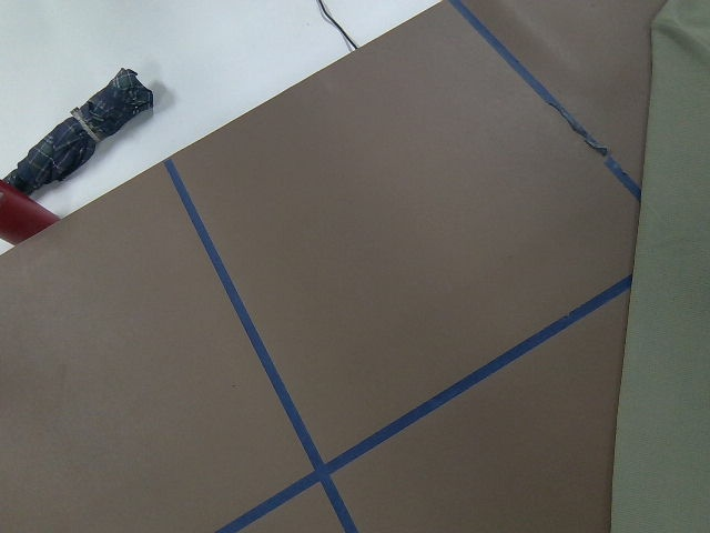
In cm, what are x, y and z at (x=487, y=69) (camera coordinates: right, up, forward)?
(15.1, 22.9, 59.1)

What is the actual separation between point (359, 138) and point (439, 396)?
298 millimetres

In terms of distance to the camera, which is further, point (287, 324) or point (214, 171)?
point (214, 171)

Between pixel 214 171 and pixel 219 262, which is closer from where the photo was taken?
pixel 219 262

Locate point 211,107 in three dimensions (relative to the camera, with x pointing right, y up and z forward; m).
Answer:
(-0.214, 0.240, 0.764)

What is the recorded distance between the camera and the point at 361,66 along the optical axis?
0.62 metres

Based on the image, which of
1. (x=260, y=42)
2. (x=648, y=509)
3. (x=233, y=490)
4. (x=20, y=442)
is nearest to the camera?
(x=648, y=509)

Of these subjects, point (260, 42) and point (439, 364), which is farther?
point (260, 42)

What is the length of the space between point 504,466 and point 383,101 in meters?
0.41

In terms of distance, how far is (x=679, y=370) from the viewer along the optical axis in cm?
45.1

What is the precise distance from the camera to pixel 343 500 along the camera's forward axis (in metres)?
0.46

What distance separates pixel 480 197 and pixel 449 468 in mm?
268

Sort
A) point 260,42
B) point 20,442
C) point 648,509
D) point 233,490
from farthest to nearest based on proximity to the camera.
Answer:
point 260,42 → point 20,442 → point 233,490 → point 648,509

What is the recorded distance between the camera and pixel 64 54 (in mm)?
849

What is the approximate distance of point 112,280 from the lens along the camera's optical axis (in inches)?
22.52

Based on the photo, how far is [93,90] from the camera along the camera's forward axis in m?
0.81

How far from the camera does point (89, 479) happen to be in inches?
19.60

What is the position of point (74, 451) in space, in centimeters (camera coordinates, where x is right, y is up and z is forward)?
(-27.8, -18.0, 51.0)

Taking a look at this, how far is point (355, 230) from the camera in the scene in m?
0.55

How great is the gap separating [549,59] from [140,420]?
23.02 inches

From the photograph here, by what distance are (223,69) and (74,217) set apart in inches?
12.89

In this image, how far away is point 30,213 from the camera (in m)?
0.66

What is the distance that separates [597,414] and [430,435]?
14.6 centimetres
